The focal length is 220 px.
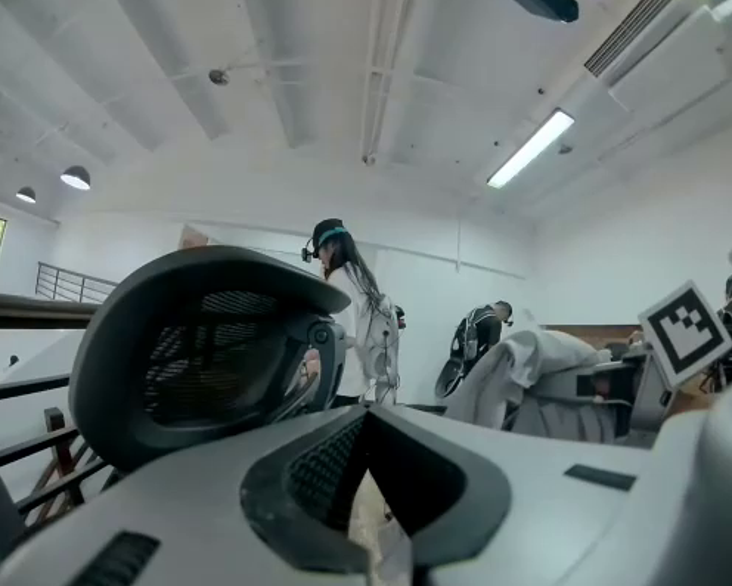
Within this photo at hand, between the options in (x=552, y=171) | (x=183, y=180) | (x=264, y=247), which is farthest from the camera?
(x=264, y=247)

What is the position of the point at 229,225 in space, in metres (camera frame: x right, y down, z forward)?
(-2.099, -1.050, 3.060)

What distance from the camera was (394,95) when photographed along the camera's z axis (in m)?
1.945

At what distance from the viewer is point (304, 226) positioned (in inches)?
120.55

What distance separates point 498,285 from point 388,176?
236.8 cm

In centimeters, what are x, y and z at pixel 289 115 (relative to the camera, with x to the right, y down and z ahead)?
(-103.5, -242.7, 250.5)

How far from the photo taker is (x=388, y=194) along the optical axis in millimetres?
3128

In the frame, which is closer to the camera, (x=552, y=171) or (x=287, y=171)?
(x=552, y=171)

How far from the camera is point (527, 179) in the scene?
2.562m

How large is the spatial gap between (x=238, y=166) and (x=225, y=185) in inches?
15.00

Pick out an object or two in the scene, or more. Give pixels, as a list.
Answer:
- black mesh chair [213, 349]

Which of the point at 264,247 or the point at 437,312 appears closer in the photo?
the point at 437,312

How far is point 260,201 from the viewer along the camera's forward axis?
305.6 centimetres

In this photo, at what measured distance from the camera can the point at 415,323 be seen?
3.126 m

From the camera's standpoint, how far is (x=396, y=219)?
122.64 inches

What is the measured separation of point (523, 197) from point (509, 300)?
165.1cm

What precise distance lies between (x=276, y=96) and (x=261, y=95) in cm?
28.4

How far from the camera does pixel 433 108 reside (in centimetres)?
204.9
